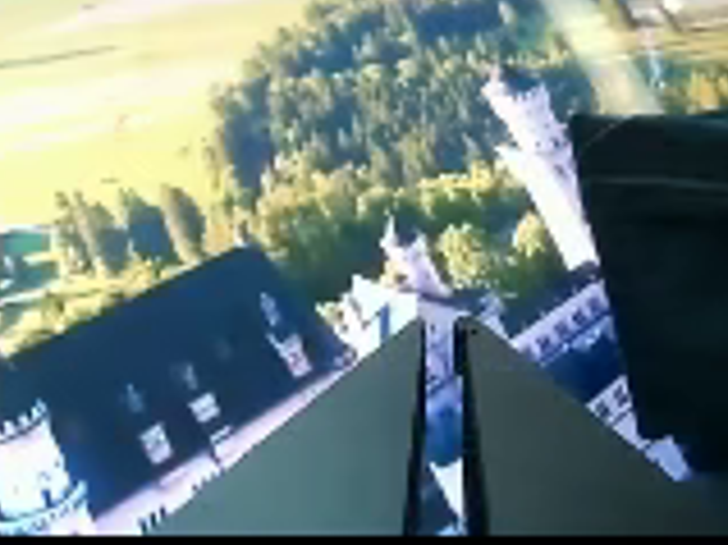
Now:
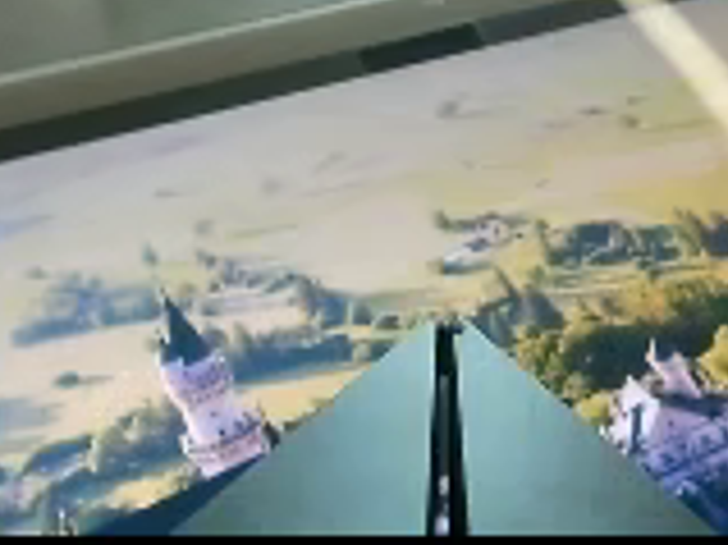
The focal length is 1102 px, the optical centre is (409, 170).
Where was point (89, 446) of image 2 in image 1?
out of view
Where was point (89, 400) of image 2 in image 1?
out of view
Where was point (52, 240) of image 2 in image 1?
out of view
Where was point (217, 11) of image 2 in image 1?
out of view
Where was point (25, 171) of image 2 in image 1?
out of view
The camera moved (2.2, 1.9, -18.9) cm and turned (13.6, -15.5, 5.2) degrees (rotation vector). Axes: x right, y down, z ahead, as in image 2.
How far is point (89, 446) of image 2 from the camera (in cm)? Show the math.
Same point in image 1: out of view, so can't triangulate
Depth ≈ 70.0 cm
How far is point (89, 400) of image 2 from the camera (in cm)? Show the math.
Same point in image 1: out of view, so can't triangulate
Depth ≈ 72.5 cm
